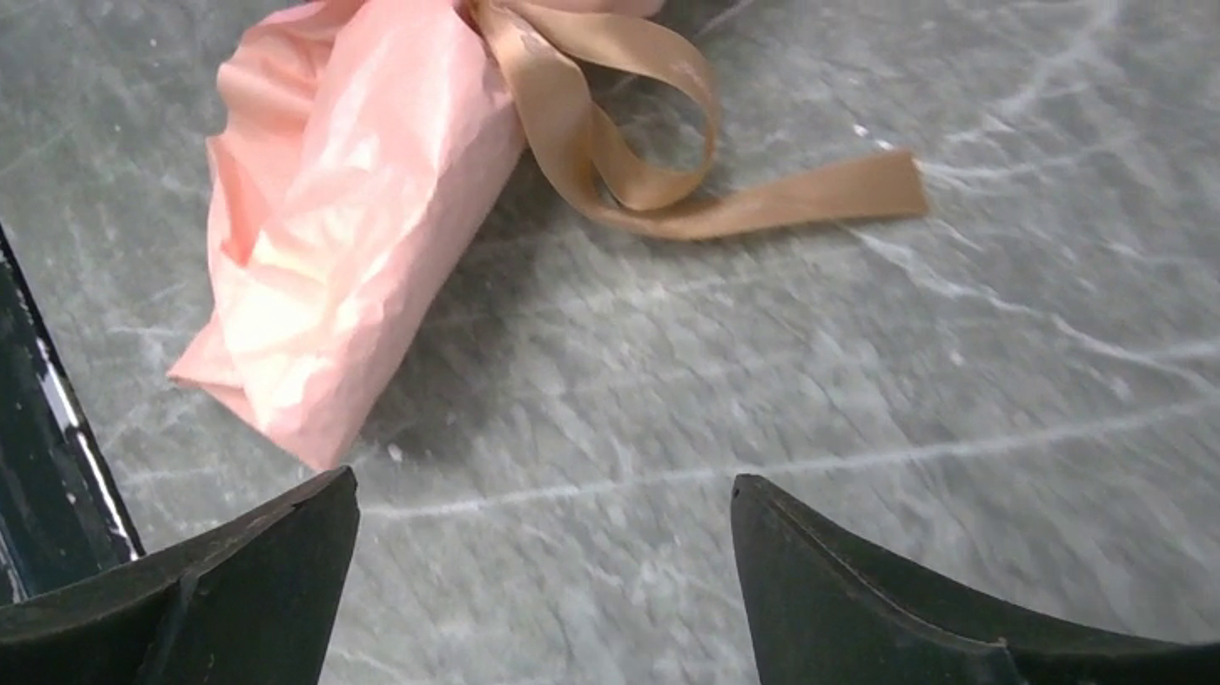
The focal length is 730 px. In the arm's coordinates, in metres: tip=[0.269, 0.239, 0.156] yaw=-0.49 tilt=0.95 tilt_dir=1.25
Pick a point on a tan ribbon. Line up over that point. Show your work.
Tan ribbon: at (541, 37)
Where the gripper would land: (637, 469)
Error right in the image ≈ -0.019 m
Error up in the image ≈ 0.140 m
Image right, in the arm's axes = (cos(yaw), sin(yaw)) = (cos(-0.49), sin(-0.49)) = (0.882, -0.471)
Image up, in the arm's axes = (-sin(yaw), cos(yaw)) = (0.471, 0.882)
Move = error right · image right + error up · image up = -0.019 · (0.882, -0.471) + 0.140 · (0.471, 0.882) = (0.049, 0.132) m
Goal = tip + move = (0.269, 0.239) + (0.049, 0.132) = (0.318, 0.371) m
Length of the move = √(0.049² + 0.132²) = 0.141 m
Lined up before the move (within 0.02 m)? 0.141 ≥ 0.02, so no
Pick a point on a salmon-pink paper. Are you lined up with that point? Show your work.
Salmon-pink paper: at (363, 151)
Where the gripper would land: (637, 469)
Error right in the image ≈ -0.083 m
Error up in the image ≈ 0.110 m
Image right, in the arm's axes = (cos(yaw), sin(yaw)) = (cos(-0.49), sin(-0.49)) = (0.882, -0.471)
Image up, in the arm's axes = (-sin(yaw), cos(yaw)) = (0.471, 0.882)
Move = error right · image right + error up · image up = -0.083 · (0.882, -0.471) + 0.110 · (0.471, 0.882) = (-0.021, 0.136) m
Goal = tip + move = (0.269, 0.239) + (-0.021, 0.136) = (0.248, 0.375) m
Length of the move = √((-0.021)² + 0.136²) = 0.138 m
Lined up (within 0.02 m)? 0.138 ≥ 0.02, so no
